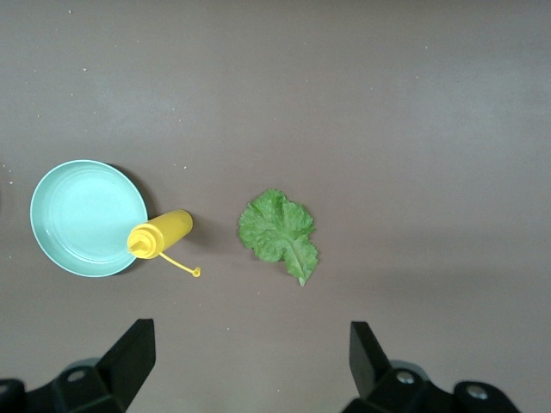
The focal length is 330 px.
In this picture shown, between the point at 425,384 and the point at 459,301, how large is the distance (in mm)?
550

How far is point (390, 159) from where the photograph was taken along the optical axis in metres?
0.539

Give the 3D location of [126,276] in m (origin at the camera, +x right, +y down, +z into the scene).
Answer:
(-0.267, 0.122, 0.587)

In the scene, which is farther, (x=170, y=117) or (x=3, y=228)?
(x=3, y=228)

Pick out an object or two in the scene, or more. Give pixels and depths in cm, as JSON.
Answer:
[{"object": "yellow squeeze bottle", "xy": [159, 234], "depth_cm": 42.5}, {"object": "green lettuce leaf", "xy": [277, 232], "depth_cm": 55.3}, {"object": "mint-green plate", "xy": [87, 216], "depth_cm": 56.8}]

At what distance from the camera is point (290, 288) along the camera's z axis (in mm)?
579

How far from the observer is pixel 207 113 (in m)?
0.539

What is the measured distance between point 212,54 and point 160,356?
1.756 ft

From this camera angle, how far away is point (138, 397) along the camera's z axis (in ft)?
2.048

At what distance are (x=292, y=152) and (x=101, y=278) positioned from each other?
15.89 inches

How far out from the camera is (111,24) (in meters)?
0.524

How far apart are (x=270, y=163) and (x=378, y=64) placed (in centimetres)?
23.0

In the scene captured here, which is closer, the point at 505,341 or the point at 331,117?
the point at 331,117

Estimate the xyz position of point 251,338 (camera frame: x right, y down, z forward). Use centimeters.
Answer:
(-4.6, 23.4, 59.6)

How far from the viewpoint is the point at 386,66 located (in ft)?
1.700

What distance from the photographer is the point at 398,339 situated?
58.5cm

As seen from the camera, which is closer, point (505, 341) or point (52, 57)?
point (52, 57)

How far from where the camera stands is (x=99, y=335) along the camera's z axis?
1.990ft
